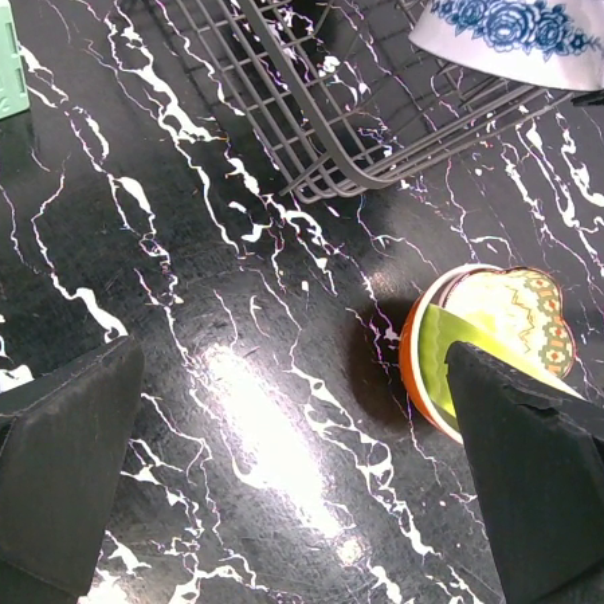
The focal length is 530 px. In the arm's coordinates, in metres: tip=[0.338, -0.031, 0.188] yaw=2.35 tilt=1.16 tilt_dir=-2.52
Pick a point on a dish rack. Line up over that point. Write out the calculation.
Dish rack: at (353, 110)
Spot straight below the gripper: (191, 391)
Offset right in the picture ~ 0.104 m
Offset up in the picture ~ 0.211 m
Picture right, in the arm's axes = (cos(yaw), sin(yaw)) = (cos(2.35), sin(2.35)) = (-0.703, 0.711)
Picture up, in the arm's axes = (-sin(yaw), cos(yaw)) = (-0.711, -0.703)
Move = offset right * picture right + offset up * picture up = 0.104 * (-0.703, 0.711) + 0.211 * (-0.711, -0.703) = (-0.223, -0.074) m
Goal = tip + move = (0.338, -0.031) + (-0.223, -0.074) = (0.115, -0.105) m
Distance to move = sqrt((-0.223)**2 + (-0.074)**2) = 0.235 m
Lined up to begin with (within 0.02 m)? 0.235 >= 0.02, so no
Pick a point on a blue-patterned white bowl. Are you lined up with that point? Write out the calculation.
Blue-patterned white bowl: at (526, 20)
Spot straight below the gripper: (191, 391)
Offset right in the picture ~ 0.127 m
Offset up in the picture ~ 0.177 m
Picture right, in the arm's axes = (cos(yaw), sin(yaw)) = (cos(2.35), sin(2.35)) = (-0.703, 0.711)
Picture up, in the arm's axes = (-sin(yaw), cos(yaw)) = (-0.711, -0.703)
Move = offset right * picture right + offset up * picture up = 0.127 * (-0.703, 0.711) + 0.177 * (-0.711, -0.703) = (-0.215, -0.034) m
Goal = tip + move = (0.338, -0.031) + (-0.215, -0.034) = (0.123, -0.065) m
Distance to move = sqrt((-0.215)**2 + (-0.034)**2) = 0.218 m
Lined up (within 0.02 m)? 0.218 >= 0.02, so no
